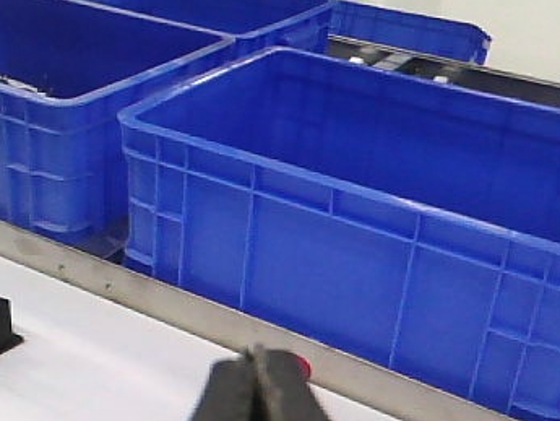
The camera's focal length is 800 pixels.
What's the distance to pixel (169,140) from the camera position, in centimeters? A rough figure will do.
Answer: 67 centimeters
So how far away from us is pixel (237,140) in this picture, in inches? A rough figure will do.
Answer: 36 inches
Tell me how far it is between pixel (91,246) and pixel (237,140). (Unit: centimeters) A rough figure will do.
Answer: 22 centimeters
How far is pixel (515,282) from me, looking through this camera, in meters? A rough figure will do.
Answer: 0.58 meters
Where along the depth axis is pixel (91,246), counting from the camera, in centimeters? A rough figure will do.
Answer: 77 centimeters
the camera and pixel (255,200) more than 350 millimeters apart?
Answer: yes
